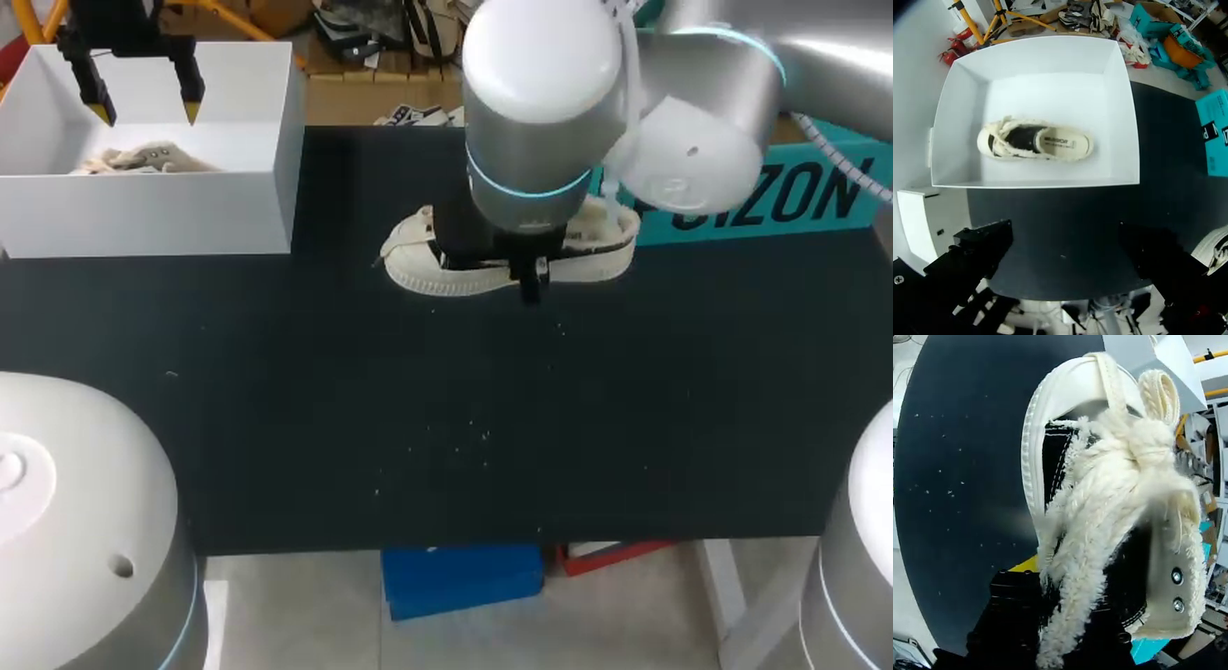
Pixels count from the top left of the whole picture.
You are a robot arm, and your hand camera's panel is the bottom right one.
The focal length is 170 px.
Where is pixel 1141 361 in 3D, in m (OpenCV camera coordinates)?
(0.163, -0.268, 0.228)

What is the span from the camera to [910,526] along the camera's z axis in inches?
7.70

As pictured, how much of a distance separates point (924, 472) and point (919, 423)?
0.257 ft

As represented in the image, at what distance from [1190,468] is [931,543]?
1828mm

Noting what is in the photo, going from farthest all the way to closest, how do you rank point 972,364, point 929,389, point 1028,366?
point 1028,366, point 972,364, point 929,389

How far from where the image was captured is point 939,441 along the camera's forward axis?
0.202 metres

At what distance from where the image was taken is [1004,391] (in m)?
0.232

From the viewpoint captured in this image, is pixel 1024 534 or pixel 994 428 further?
pixel 1024 534

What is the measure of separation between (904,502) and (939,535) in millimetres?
78

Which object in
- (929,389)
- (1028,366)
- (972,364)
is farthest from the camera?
(1028,366)

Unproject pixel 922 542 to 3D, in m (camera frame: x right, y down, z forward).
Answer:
(-0.214, 0.066, 0.206)

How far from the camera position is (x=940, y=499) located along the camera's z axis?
0.214m

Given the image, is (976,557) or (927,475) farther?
(976,557)

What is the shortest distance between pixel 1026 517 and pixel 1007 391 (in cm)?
21.0

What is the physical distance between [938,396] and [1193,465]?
1.883 metres

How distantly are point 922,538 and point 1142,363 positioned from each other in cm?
49.4

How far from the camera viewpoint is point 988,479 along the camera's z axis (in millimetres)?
243

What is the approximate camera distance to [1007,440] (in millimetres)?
247

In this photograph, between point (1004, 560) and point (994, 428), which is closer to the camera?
point (994, 428)

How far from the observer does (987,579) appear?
0.849 feet

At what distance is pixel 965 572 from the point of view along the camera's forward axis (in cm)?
24.2

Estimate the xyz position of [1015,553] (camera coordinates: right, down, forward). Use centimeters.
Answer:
(-7.4, 8.5, 27.4)

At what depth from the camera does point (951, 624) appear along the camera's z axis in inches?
9.20
